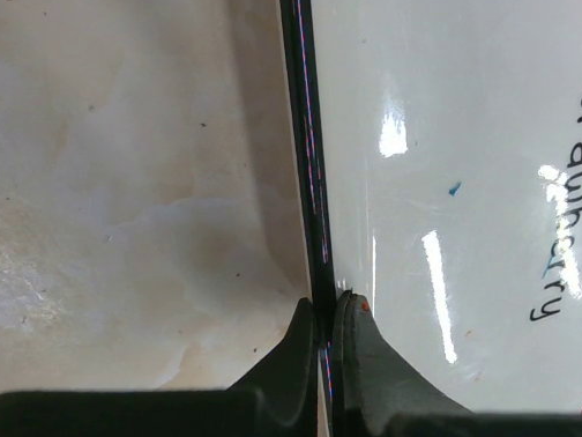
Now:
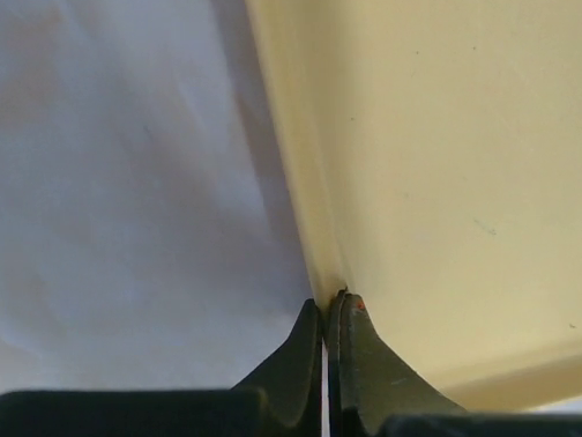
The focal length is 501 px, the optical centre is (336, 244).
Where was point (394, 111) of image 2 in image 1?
out of view
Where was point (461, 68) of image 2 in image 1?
out of view
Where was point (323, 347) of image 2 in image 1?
on the gripper
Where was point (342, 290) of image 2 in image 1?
moved
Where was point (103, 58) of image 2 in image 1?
out of view
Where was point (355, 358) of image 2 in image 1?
on the gripper
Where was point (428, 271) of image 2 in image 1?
out of view
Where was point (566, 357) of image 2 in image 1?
out of view
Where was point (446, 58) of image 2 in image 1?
out of view
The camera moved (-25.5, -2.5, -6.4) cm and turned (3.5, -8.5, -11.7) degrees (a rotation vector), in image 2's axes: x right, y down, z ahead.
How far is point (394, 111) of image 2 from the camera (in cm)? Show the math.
In image 1: out of view, so can't triangulate
Depth by eye ≈ 12.6 cm
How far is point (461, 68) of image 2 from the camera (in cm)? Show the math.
In image 1: out of view, so can't triangulate
Depth by eye ≈ 12.4 cm
